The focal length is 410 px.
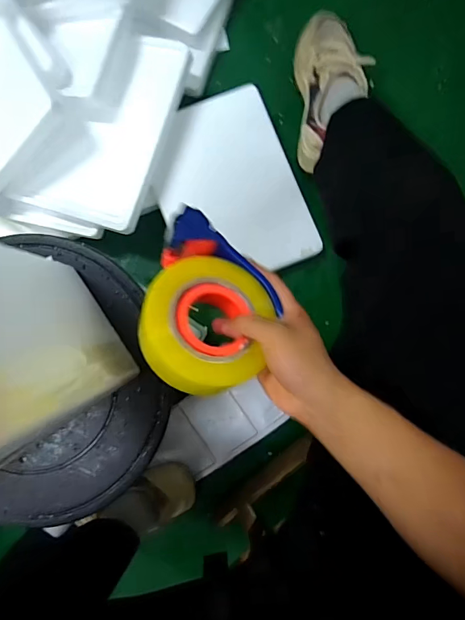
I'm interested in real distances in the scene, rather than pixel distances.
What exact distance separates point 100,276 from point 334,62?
525 mm

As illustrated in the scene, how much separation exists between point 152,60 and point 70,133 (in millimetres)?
211

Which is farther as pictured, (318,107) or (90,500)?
(318,107)

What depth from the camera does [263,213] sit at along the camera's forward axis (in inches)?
30.64

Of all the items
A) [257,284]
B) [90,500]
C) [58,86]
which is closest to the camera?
[257,284]

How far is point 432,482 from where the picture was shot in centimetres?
32.8

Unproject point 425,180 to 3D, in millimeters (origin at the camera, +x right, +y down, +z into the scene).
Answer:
(204, -137, 444)

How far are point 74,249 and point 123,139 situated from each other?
1.096 feet

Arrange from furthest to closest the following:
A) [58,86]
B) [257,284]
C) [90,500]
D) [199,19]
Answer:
1. [199,19]
2. [58,86]
3. [90,500]
4. [257,284]

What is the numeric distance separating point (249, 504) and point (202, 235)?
0.567m

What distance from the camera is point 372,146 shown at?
0.512 meters

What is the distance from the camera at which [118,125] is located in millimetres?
745

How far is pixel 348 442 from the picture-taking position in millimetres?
351

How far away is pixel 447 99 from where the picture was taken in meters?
0.818

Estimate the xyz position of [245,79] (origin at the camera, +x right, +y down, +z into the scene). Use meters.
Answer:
(0.025, -0.465, 0.825)

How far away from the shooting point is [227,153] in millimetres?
767

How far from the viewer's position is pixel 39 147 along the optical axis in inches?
26.42

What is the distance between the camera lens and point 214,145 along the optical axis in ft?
2.508

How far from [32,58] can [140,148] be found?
8.80 inches

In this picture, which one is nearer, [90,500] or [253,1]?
[90,500]

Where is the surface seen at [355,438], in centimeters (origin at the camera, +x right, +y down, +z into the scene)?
(10.2, 10.7, 34.8)

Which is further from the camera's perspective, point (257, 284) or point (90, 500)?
point (90, 500)

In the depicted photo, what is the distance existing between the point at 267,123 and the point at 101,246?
1.333ft
